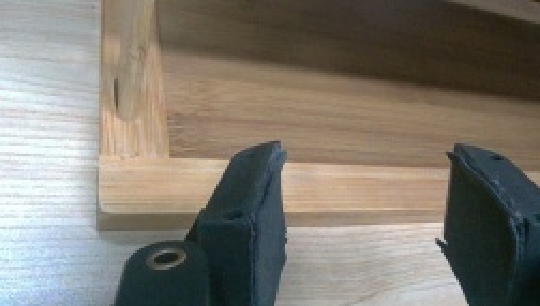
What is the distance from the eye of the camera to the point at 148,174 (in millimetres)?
144

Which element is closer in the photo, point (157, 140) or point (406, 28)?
point (157, 140)

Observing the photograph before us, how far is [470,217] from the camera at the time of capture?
89mm

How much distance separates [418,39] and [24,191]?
212mm

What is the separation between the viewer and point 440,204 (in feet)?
0.572

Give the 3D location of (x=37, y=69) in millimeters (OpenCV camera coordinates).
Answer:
(-79, -28, 170)

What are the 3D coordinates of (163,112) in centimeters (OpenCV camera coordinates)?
(-3.5, -1.4, 16.2)

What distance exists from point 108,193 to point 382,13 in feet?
0.638

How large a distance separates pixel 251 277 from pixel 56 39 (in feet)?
0.469

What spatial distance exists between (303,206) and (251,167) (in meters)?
0.063

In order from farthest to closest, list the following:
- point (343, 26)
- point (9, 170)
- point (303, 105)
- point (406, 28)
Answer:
1. point (406, 28)
2. point (343, 26)
3. point (303, 105)
4. point (9, 170)

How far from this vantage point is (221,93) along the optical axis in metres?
0.183

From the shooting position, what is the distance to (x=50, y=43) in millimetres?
179

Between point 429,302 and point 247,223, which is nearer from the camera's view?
point 247,223

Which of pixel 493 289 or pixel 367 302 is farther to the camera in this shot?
pixel 367 302

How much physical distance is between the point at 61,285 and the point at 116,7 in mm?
111

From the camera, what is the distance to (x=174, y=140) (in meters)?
0.161

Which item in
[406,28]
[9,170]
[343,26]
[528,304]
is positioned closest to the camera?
[528,304]

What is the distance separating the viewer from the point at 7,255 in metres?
0.127

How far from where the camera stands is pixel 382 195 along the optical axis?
167 mm

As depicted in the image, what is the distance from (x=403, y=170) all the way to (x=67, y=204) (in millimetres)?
117

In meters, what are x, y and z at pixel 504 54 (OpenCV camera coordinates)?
(0.153, -0.064, 0.289)

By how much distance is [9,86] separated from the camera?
0.530 ft
